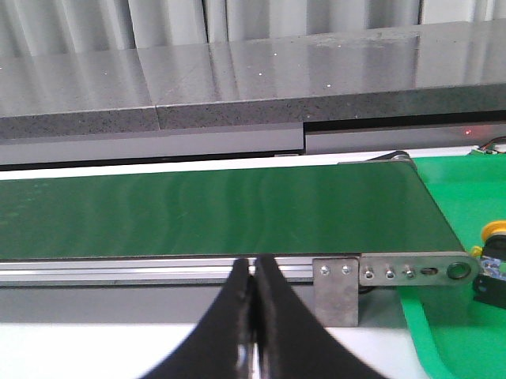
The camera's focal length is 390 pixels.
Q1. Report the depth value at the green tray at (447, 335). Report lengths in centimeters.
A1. 29.9 cm from the camera.

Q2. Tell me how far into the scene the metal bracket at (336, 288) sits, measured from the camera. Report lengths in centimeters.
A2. Around 30.0 cm.

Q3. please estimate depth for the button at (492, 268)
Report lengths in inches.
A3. It's roughly 12.5 in from the lens.

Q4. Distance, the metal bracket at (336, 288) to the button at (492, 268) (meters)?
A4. Close to 0.131 m.

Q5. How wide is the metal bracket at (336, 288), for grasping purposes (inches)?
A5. About 1.3 in.

